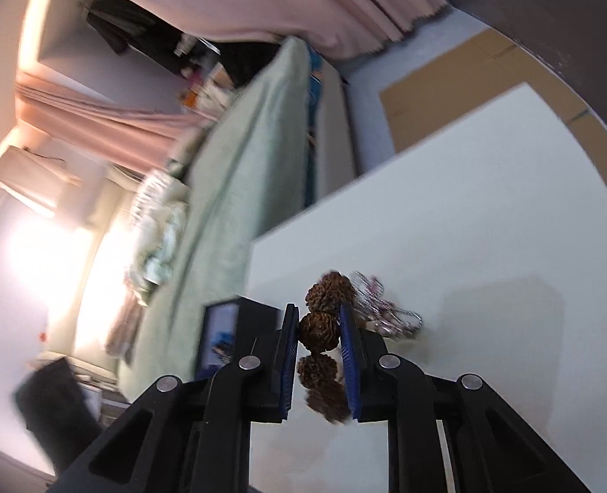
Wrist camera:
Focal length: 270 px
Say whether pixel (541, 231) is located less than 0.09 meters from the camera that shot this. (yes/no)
no

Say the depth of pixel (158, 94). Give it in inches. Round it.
70 inches

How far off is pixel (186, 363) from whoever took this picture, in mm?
513 millimeters

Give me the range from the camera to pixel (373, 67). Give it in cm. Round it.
125 centimeters

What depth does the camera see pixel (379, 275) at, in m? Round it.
0.23 meters

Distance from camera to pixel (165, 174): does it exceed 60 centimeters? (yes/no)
yes

